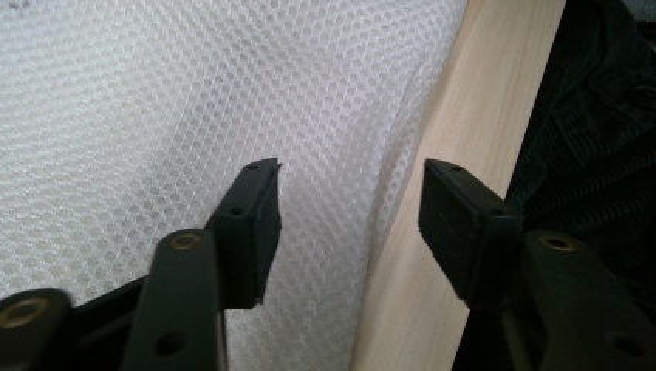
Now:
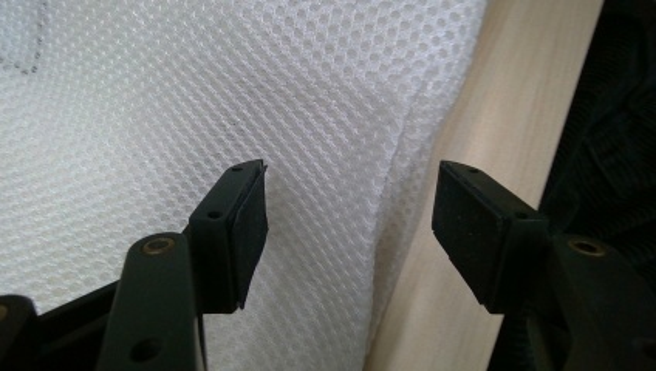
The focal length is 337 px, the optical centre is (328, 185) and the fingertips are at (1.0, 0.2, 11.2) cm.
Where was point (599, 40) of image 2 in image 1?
[567, 21]
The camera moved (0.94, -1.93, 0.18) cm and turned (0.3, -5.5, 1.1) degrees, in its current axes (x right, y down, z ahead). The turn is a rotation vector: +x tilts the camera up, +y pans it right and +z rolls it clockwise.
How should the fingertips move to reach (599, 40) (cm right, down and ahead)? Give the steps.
In image 1: (567, 21)
Lens distortion: small
Without the rotation = (567, 21) rotated by (-0.3, 5.5, -1.1) degrees = (615, 5)
Shift in y = 5 - 40 = -35 px
Pixels from centre = 5 - 185 = -180 px
Depth = (focal length * move down - pixels from centre * move ahead) / shift = (337 * (-1.93) - (-180) * 0.18) / (-35) = (-650.41 - (-32.4)) / (-35) = -618.01 / (-35) = 17.7 cm
Right of the camera ≈ 14.4 cm
Down from the camera ≈ -7.7 cm
From the fingertips = (right, down, depth) - fingertips = (14.4, -7.7, 17.7) - (1.0, 0.2, 11.2) = (13.4, -7.9, 6.5) cm
Would the fingertips close on that exact spot? no
